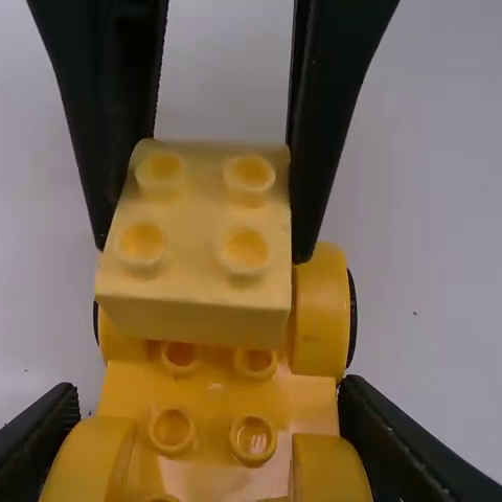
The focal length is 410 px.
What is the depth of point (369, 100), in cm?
17.9
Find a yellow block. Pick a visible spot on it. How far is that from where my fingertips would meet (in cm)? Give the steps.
Where the fingertips would meet: at (206, 403), depth: about 9.5 cm
Yellow block: at (194, 269), depth: about 6.8 cm
Ahead = object depth - fingertip depth = 6.8 - 9.5 = -2.7 cm
Right of the fingertips: about -0.2 cm
Down from the fingertips: about -3.2 cm
Straight-line distance = sqrt(ahead^2 + right^2 + down^2) = sqrt((-2.7)^2 + (-0.2)^2 + (-3.2)^2) = 4.2 cm
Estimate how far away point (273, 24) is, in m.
0.22
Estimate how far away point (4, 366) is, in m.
0.12
